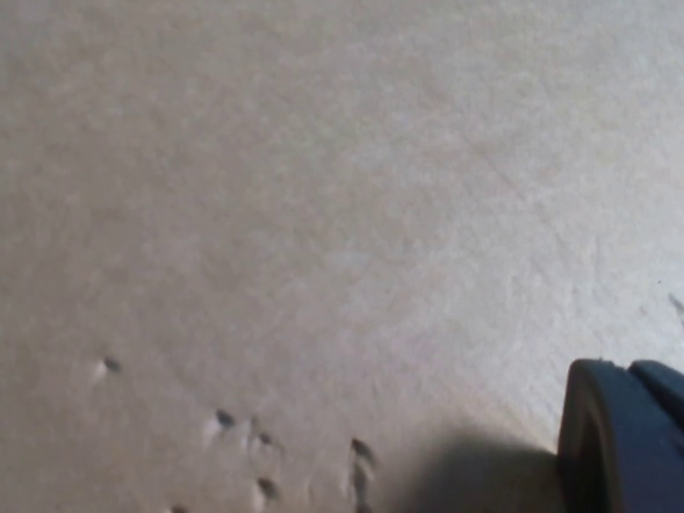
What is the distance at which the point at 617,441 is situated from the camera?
0.09 meters

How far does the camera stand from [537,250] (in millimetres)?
139

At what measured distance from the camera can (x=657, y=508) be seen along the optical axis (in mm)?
70

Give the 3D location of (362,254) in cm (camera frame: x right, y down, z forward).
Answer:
(0.4, 0.0, 12.0)

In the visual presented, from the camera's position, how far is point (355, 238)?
0.400ft

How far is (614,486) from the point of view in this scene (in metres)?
0.07

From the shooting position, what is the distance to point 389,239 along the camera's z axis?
12.5 cm

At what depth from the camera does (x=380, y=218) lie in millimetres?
127

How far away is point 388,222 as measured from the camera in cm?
12.7

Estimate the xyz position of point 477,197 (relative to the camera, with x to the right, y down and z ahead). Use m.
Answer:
(0.027, -0.012, 0.140)

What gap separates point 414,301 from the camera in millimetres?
120

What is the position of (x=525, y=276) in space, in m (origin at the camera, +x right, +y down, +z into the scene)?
(0.035, 0.004, 0.133)
